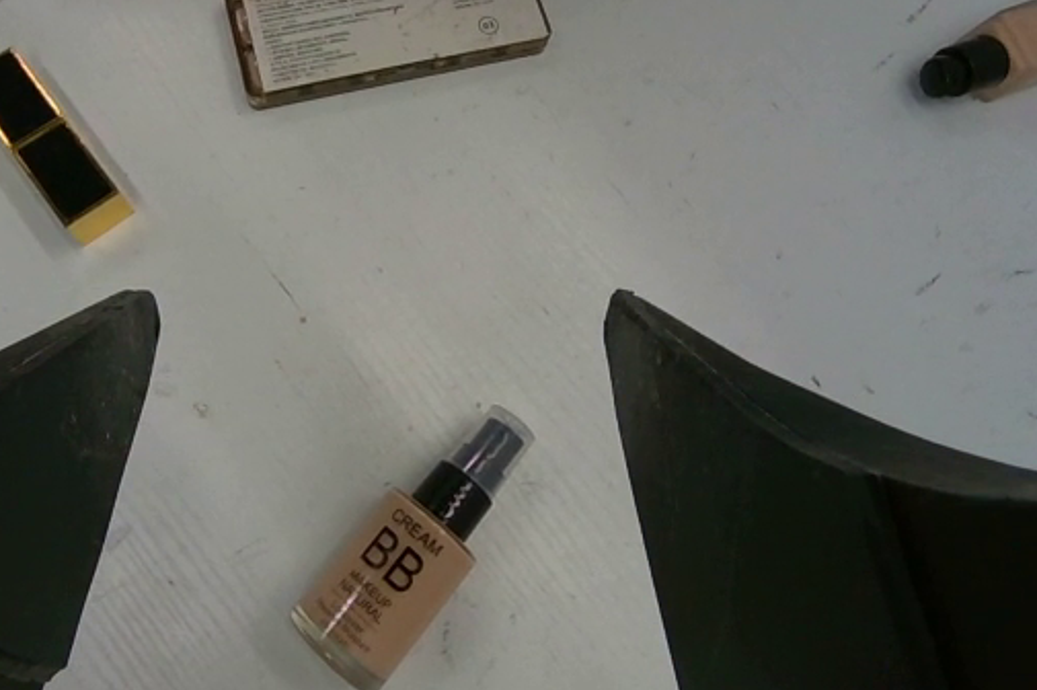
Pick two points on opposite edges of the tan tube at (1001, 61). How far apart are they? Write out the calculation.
Actual size ≈ 3.4 cm
Edge pixels: (987, 19), (1013, 93)
Size in the image = √((1013 − 987)² + (93 − 19)²) = 78 px
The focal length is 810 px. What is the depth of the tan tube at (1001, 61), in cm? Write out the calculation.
Depth = focal length × actual size / size in the image = 810 × 3.4 / 78 = 35.3 cm
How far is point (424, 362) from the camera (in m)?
0.30
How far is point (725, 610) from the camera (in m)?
0.10
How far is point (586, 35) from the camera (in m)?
0.35
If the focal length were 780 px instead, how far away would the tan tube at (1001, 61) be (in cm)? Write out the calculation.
Depth = focal length × actual size / size in the image = 780 × 3.4 / 78 = 34.0 cm
